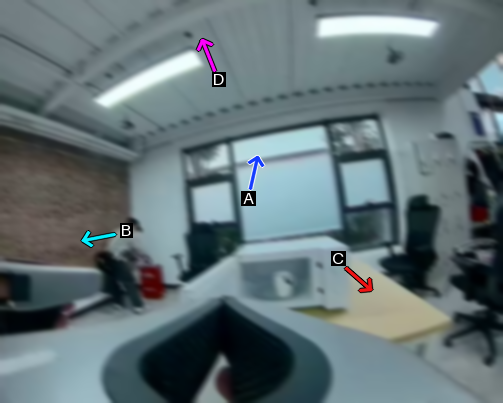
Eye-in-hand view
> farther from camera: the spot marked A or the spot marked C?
the spot marked A
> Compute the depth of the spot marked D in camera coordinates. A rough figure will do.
1.5 m
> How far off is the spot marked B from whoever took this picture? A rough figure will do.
2.1 m
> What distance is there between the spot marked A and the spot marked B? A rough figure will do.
3.1 m
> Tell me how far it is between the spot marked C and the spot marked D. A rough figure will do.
2.4 m
